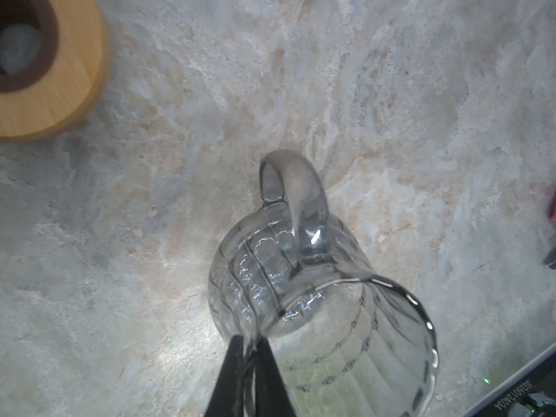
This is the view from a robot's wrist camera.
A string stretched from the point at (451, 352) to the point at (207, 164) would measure 28.4 cm.
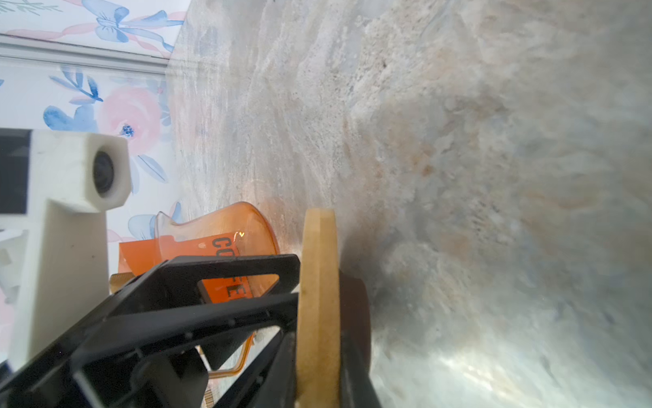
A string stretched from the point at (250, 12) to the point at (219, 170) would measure 17.9 cm.
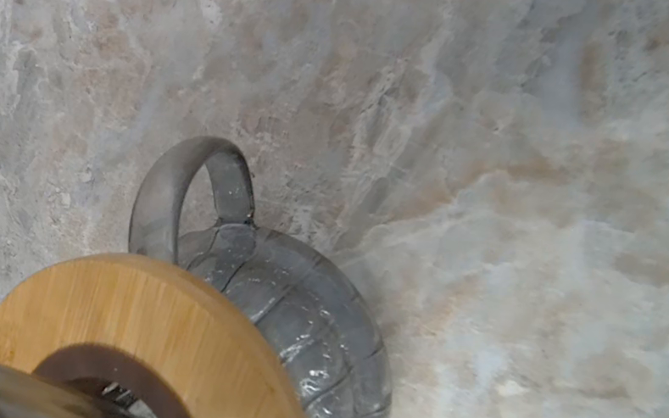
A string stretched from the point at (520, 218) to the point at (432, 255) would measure 2.8 cm.
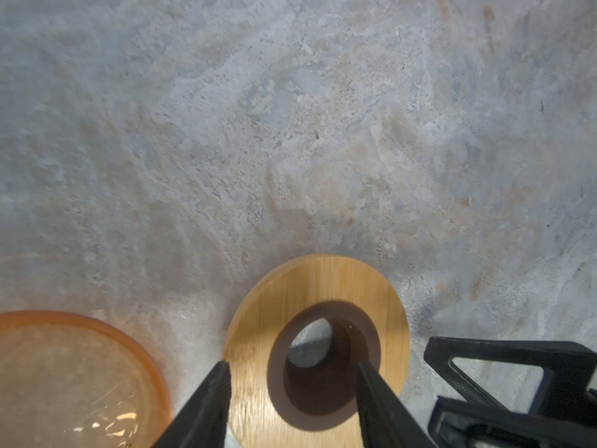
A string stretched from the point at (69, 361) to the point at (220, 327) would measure 6.5 cm.
